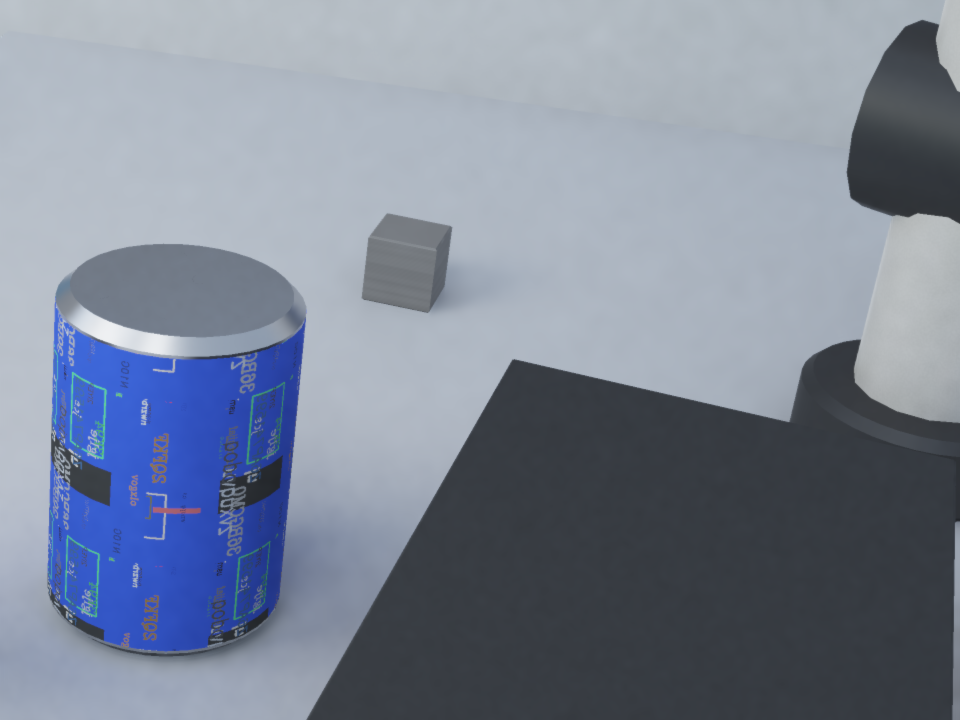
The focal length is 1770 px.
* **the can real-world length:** 12.7 cm.
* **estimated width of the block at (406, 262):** 3.8 cm.
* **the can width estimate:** 7.2 cm.
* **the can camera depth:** 50.8 cm.
